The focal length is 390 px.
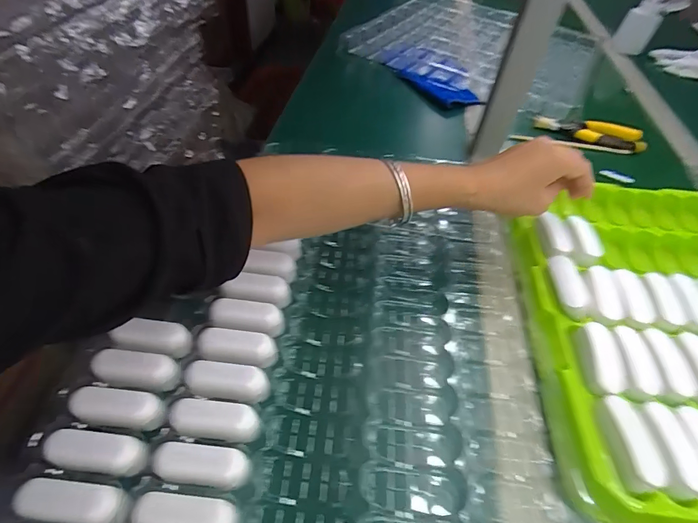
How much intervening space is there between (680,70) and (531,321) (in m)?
0.863

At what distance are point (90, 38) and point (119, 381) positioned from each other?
2.074 feet

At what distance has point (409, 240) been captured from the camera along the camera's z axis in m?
0.454

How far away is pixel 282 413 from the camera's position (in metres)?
0.313

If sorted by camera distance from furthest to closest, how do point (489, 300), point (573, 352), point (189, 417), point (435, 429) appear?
point (489, 300)
point (573, 352)
point (435, 429)
point (189, 417)

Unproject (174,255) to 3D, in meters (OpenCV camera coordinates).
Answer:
(-0.106, -0.003, 0.235)

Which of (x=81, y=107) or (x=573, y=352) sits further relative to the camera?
(x=81, y=107)

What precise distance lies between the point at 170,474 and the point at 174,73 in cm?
91.8

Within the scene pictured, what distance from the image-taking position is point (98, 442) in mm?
268

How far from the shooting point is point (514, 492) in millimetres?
286

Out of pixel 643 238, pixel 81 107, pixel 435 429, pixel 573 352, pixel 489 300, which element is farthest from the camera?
pixel 81 107

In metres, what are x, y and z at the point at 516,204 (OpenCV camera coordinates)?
(0.155, -0.053, 0.360)

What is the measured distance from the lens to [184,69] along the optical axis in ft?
3.142

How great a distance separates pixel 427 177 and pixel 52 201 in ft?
0.878

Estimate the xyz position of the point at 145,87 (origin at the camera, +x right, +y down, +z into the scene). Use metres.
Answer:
(-0.418, -0.358, 0.799)

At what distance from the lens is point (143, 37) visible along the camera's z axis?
2.438 ft

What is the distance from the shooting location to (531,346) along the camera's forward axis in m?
0.362

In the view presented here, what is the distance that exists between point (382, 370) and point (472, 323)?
0.105 m

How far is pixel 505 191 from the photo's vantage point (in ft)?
1.148

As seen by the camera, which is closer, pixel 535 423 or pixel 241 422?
pixel 241 422

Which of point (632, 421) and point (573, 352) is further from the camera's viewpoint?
point (573, 352)

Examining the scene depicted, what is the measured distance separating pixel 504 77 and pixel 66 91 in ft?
2.186

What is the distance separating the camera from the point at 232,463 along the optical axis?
265mm
